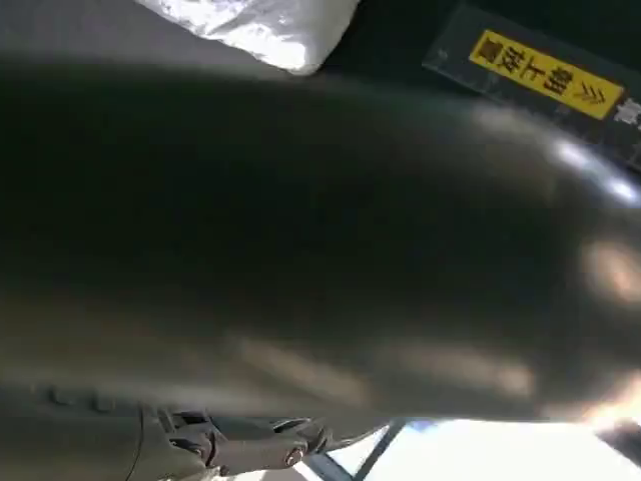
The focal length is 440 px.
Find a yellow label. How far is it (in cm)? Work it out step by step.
Pixel: (556, 79)
Opposite edges: (476, 44), (613, 104)
Size in pixels = √((613 − 476)² + (104 − 44)²) = 150 px
Real size ≈ 9.6 cm
Distance = focal length × real size / size in pixels = 440 × 9.6 / 150 = 28.2 cm
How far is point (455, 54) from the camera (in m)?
0.310
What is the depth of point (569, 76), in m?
0.279
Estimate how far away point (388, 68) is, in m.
0.330
